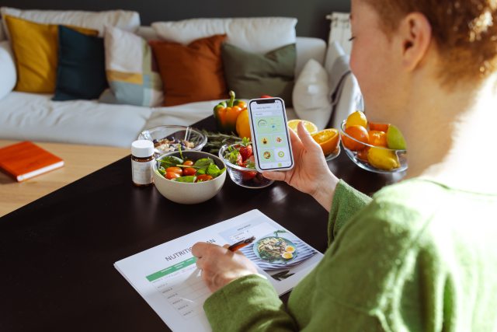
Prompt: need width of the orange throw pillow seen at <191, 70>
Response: 41 cm.

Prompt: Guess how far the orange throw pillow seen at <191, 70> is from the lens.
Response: 419 cm.

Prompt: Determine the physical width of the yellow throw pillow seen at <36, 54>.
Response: 51 cm.

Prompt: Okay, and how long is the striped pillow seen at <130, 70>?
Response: 48 cm.

